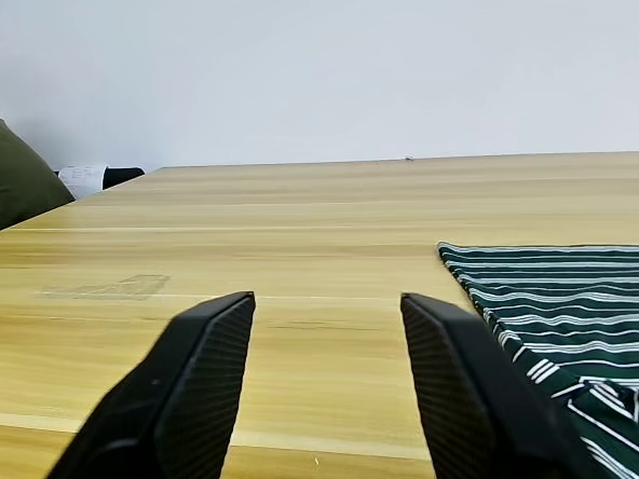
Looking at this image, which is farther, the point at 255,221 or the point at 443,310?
the point at 255,221

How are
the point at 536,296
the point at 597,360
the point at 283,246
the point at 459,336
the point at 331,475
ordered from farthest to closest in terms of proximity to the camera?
the point at 283,246 → the point at 536,296 → the point at 597,360 → the point at 331,475 → the point at 459,336

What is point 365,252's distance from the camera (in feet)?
1.376

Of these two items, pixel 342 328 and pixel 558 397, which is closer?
pixel 558 397

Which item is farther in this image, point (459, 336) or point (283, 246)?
point (283, 246)

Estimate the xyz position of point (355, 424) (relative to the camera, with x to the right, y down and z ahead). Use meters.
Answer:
(0.023, 0.118, 0.200)

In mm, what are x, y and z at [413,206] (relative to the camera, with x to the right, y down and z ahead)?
(160, -55, 560)

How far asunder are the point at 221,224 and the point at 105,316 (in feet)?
0.792

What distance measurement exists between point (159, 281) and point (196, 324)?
0.343 metres

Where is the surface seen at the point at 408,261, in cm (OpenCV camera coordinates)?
(10.7, 2.7, 39.3)

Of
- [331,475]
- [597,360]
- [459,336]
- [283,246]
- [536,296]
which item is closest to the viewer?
[459,336]

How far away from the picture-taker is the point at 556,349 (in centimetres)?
24.4

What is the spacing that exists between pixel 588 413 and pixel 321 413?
0.166 meters

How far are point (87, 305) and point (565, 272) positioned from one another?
499 mm

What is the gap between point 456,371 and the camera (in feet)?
0.199

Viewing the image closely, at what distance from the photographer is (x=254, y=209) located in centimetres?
58.9

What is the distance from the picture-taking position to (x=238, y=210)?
0.587 meters

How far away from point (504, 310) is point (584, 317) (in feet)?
0.202

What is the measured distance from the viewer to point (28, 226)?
1.874ft

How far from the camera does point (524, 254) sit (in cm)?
38.5

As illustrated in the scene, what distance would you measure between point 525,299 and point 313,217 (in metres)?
0.325

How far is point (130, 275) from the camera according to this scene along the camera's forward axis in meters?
0.389

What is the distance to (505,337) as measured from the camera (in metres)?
0.255
